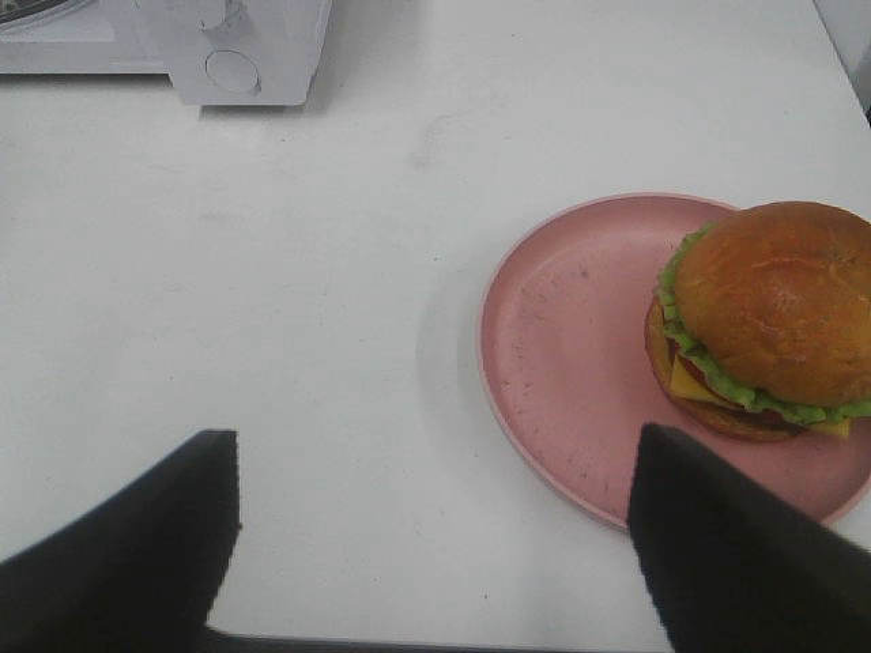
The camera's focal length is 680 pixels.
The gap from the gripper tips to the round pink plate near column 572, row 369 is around 0.272 m.
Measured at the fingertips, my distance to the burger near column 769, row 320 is 0.217 m.
